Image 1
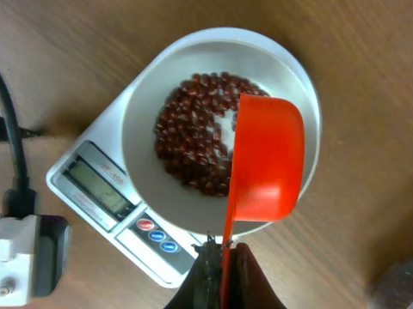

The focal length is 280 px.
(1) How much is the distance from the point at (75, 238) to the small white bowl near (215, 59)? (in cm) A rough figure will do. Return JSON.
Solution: {"value_cm": 21}
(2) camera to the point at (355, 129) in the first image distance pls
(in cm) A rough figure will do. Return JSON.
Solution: {"value_cm": 25}
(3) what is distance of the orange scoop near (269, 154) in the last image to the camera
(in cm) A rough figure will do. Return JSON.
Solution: {"value_cm": 11}
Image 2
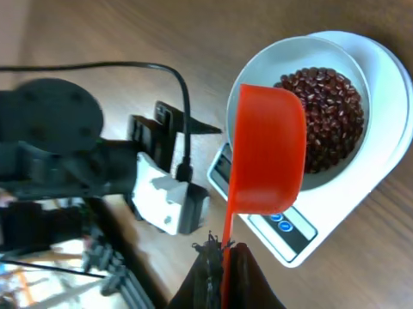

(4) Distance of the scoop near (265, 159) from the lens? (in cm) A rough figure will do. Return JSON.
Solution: {"value_cm": 9}
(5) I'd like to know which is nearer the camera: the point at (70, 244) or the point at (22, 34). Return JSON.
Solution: {"value": "point at (70, 244)"}
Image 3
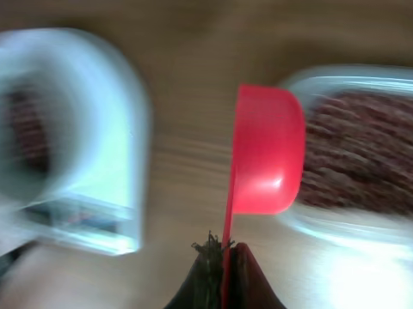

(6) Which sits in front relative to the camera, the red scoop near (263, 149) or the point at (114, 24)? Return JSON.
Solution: {"value": "red scoop near (263, 149)"}
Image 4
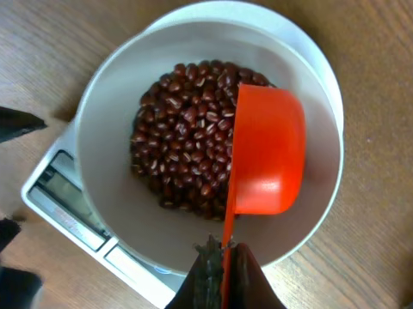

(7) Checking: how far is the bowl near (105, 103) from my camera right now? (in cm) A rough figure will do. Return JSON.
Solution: {"value_cm": 14}
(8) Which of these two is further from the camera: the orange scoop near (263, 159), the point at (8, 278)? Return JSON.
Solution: {"value": "point at (8, 278)"}
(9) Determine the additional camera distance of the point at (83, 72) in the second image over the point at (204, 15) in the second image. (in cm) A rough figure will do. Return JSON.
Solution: {"value_cm": 21}
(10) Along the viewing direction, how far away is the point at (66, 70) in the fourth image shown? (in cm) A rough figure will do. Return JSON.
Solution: {"value_cm": 21}
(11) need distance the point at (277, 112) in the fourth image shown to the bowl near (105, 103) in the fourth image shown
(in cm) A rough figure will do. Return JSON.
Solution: {"value_cm": 8}
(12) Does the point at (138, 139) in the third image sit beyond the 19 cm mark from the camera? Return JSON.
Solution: {"value": true}
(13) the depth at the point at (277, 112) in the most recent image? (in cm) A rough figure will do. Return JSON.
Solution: {"value_cm": 10}
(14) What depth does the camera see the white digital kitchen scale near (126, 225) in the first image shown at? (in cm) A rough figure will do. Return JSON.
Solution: {"value_cm": 25}
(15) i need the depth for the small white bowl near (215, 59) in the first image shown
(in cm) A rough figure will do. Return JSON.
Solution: {"value_cm": 18}
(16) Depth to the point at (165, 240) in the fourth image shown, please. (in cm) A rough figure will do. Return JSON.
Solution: {"value_cm": 15}
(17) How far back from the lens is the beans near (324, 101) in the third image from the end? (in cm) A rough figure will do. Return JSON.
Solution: {"value_cm": 23}
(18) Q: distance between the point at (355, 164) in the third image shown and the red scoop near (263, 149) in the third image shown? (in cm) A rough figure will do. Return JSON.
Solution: {"value_cm": 14}
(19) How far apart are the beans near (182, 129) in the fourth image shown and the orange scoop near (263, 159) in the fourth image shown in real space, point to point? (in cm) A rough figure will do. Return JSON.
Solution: {"value_cm": 7}
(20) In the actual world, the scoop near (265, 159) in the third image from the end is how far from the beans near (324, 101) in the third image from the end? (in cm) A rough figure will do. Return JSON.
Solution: {"value_cm": 16}
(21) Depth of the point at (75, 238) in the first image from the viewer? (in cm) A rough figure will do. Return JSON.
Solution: {"value_cm": 28}
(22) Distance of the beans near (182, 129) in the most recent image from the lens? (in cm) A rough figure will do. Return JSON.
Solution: {"value_cm": 16}
